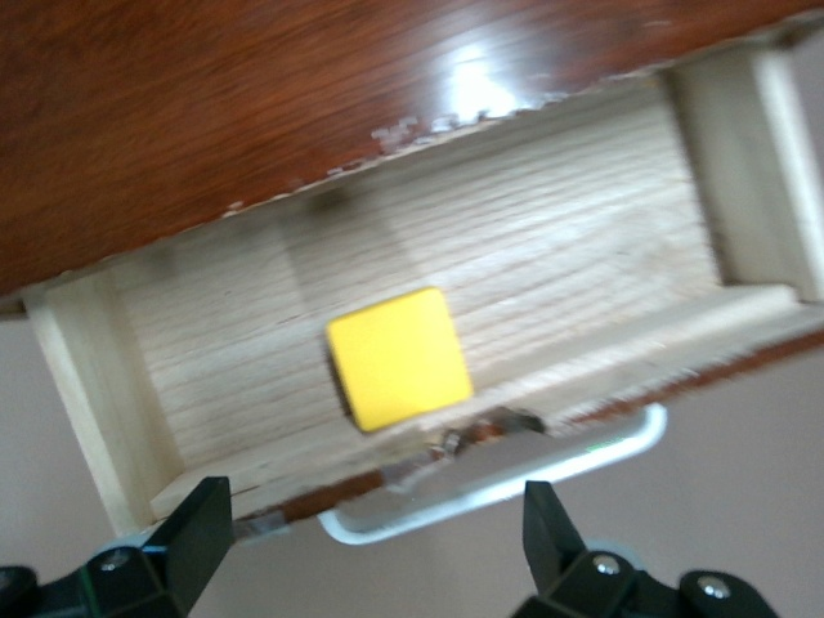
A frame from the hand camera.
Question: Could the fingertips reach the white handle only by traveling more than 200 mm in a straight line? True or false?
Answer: False

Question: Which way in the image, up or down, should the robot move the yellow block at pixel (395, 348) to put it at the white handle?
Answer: Down

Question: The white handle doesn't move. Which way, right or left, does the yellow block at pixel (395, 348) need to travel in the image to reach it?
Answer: Right

